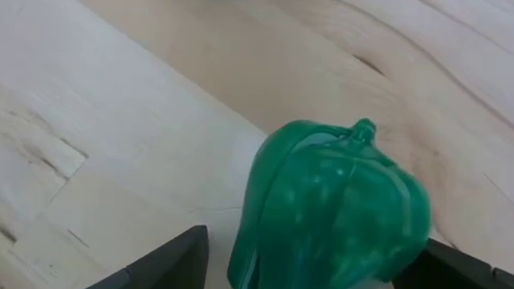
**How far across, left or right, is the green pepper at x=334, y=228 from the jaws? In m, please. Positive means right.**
0.005

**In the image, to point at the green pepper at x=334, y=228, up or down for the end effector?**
up

